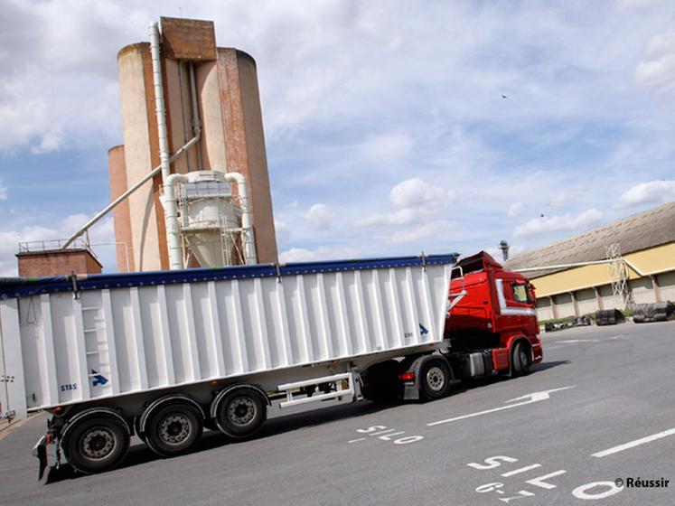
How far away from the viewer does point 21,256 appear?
2761 centimetres

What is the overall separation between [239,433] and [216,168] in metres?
22.0

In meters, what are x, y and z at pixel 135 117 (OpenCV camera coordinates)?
(-10.62, -7.16, 28.97)

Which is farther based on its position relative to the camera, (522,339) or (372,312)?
(522,339)

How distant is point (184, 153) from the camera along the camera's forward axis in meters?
29.4

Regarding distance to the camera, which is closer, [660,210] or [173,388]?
[173,388]

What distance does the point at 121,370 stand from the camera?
918cm

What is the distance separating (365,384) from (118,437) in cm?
525

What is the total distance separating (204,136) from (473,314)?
20.7 metres

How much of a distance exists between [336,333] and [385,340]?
1198mm

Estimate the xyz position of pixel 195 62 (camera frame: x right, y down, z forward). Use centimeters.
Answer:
(-783, -1050, 3034)

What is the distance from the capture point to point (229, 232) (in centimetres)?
2562

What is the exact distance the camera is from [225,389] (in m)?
9.78

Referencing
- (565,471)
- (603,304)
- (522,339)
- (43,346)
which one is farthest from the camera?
(603,304)

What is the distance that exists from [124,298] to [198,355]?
1599 mm

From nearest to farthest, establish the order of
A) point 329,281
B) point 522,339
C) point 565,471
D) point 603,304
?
point 565,471
point 329,281
point 522,339
point 603,304

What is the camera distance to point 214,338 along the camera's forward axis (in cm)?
987

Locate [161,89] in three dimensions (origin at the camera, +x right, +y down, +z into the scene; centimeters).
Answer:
(-904, -837, 2820)

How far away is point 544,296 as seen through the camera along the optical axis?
5088cm

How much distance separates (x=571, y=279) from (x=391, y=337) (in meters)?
40.3

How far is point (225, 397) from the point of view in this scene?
9.76 metres

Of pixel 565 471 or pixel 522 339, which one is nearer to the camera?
pixel 565 471

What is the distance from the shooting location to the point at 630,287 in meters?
42.1
